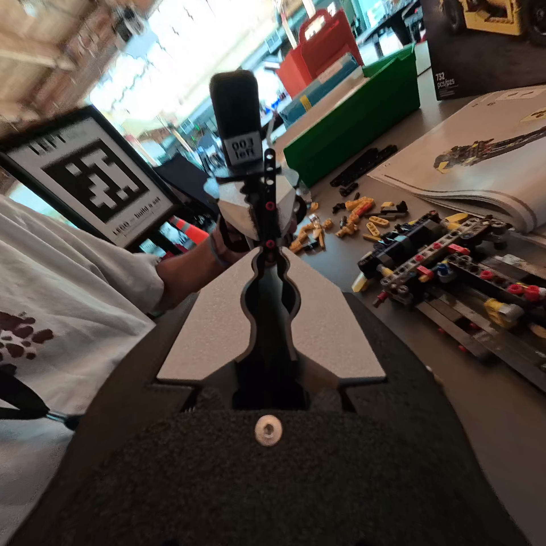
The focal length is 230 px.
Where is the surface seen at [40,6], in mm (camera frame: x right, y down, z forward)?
(-3018, -3458, 2977)

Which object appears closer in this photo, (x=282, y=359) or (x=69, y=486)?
(x=69, y=486)

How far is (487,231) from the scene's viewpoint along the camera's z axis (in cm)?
17.4

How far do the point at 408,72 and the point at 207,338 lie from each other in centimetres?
57.6

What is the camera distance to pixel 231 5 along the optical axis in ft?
14.154

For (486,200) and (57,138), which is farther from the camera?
(57,138)

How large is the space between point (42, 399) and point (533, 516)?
340mm

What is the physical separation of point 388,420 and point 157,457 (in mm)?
51

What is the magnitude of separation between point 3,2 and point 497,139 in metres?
5.172

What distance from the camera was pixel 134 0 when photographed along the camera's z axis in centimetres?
340.9

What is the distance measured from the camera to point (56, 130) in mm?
504

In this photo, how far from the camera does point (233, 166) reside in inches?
10.41

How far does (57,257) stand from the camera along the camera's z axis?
11.92 inches

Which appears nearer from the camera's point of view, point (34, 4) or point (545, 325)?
point (545, 325)

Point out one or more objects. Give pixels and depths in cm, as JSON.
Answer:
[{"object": "green bin", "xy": [354, 127], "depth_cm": 45.5}, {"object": "half-built car chassis", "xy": [443, 266], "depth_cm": 16.4}, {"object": "open instruction booklet", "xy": [472, 165], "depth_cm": 25.2}, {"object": "beam", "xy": [269, 189], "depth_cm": 13.7}]

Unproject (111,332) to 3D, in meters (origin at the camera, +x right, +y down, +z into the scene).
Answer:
(-0.206, 0.076, 0.293)

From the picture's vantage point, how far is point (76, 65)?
3.755 meters

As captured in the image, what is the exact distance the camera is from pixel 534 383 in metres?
0.118
